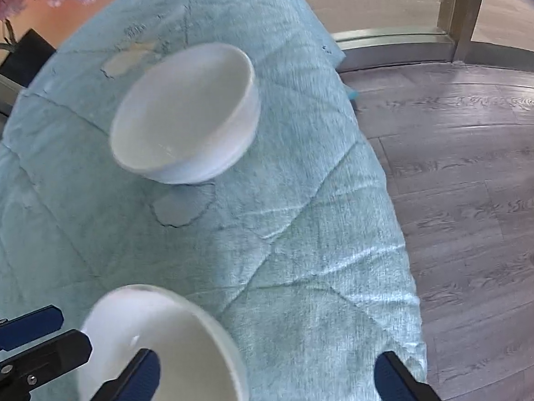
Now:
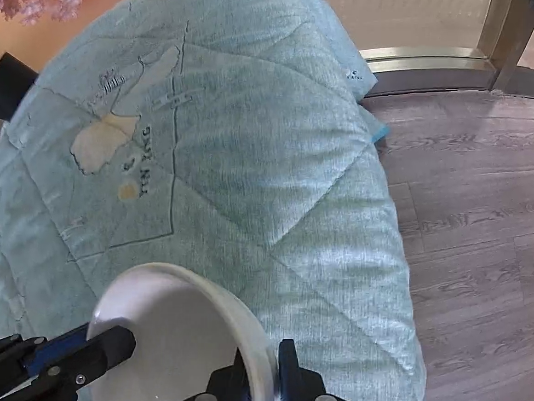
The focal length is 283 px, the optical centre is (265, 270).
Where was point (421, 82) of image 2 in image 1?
[386, 57]
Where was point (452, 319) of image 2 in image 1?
[434, 253]
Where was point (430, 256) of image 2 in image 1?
[405, 197]
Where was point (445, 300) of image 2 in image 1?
[425, 236]
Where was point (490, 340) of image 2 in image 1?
[476, 273]
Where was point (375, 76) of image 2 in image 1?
[344, 52]
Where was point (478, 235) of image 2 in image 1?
[449, 178]
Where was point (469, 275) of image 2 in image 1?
[445, 212]
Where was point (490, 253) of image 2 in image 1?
[463, 193]
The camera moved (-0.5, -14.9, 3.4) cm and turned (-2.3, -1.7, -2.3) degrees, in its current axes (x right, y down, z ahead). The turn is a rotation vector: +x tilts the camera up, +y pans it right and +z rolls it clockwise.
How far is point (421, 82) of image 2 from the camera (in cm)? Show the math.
Match in image 1: (386, 57)
Lens distortion: too large to triangulate
Estimated depth ≈ 53.5 cm
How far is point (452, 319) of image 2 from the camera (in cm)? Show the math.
Match in image 1: (434, 253)
Lens distortion: too large to triangulate
Estimated depth ≈ 50.4 cm
